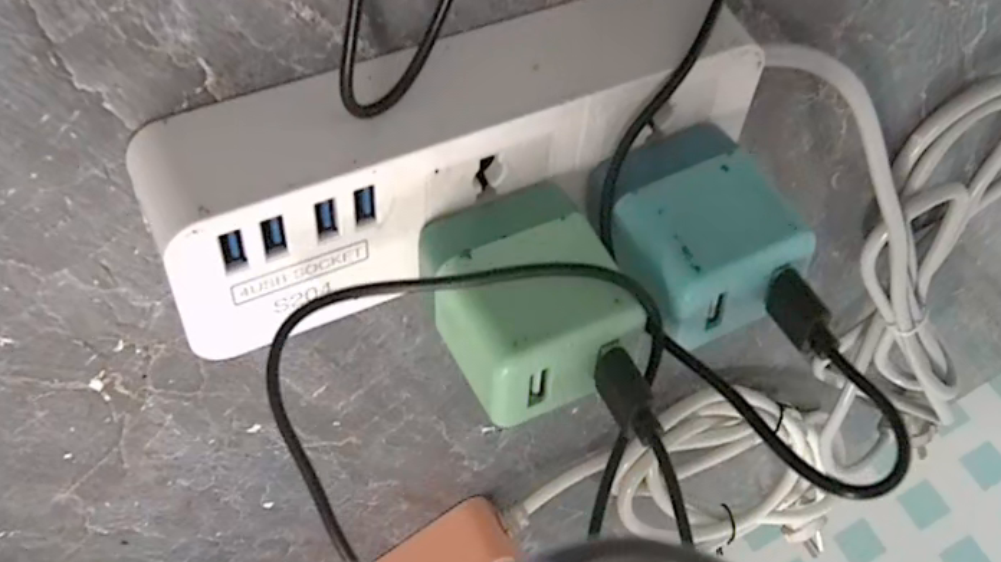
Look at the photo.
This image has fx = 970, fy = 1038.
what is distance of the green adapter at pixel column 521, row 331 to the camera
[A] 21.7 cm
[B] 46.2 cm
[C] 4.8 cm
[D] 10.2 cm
A
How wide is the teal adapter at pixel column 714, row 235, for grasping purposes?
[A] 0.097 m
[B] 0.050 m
B
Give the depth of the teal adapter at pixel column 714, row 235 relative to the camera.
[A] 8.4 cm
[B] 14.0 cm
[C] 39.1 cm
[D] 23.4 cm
D
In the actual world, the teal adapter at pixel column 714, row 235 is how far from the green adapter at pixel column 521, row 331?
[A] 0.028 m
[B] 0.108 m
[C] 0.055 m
C
